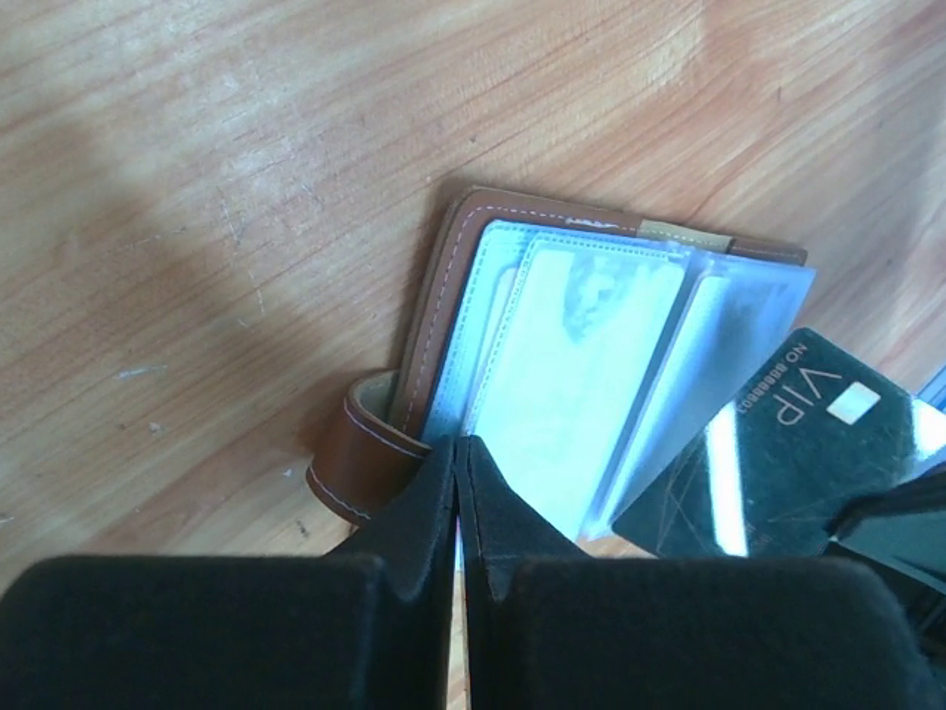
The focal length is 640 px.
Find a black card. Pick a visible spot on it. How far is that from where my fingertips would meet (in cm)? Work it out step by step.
Where the fingertips would meet: at (459, 441), depth ≈ 14.9 cm
Black card: at (822, 435), depth ≈ 17.4 cm
Forward = object depth − fingertip depth = 17.4 − 14.9 = 2.5 cm
Right of the fingertips ≈ 10.0 cm
Down from the fingertips ≈ 0.2 cm
Total distance = √(forward² + right² + down²) = √(2.5² + 10.0² + 0.2²) = 10.3 cm
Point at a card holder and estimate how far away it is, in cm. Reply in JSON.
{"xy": [513, 235], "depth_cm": 13.1}
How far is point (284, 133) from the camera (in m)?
0.101
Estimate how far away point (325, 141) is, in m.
0.105
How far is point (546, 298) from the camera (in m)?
0.143
